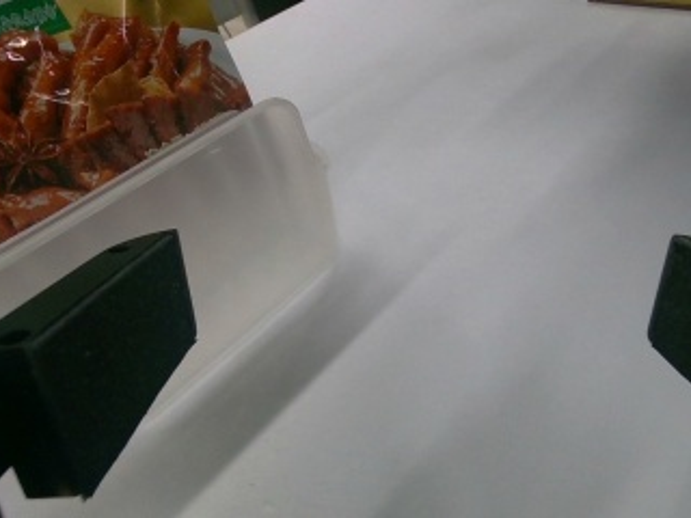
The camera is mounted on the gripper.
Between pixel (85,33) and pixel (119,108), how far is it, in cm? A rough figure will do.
It's about 3 cm.
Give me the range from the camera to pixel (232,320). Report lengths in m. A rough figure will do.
It's roughly 0.19 m from the lens.
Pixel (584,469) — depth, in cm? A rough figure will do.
That's 14 cm.
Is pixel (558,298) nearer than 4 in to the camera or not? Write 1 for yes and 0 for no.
0
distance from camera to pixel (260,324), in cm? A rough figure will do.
Close to 21 cm.
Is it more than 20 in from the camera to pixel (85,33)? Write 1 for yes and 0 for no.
0
